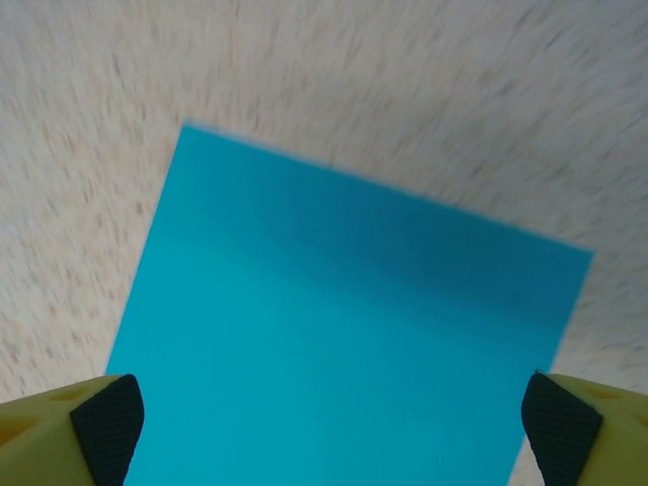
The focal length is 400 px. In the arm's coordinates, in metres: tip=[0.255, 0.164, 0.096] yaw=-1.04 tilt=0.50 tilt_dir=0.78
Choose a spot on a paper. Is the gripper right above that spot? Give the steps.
Paper: pixel (344, 334)
Going straight down, the gripper lands at: (357, 328)
Gap right in the image ≈ -0.006 m
Gap up in the image ≈ -0.003 m
Image right, in the arm's axes = (cos(yaw), sin(yaw)) = (cos(-1.04), sin(-1.04)) = (0.506, -0.862)
Image up, in the arm's axes = (-sin(yaw), cos(yaw)) = (0.862, 0.506)
Move = gap right × image right + gap up × image up = -0.006 × (0.506, -0.862) + (-0.003) × (0.862, 0.506) = (-0.006, 0.004) m
Goal = tip + move = (0.255, 0.164) + (-0.006, 0.004) = (0.249, 0.168) m
Distance to move = √((-0.006)² + 0.004²) = 0.007 m
Lined up (within 0.02 m)? 0.007 < 0.02, so yes
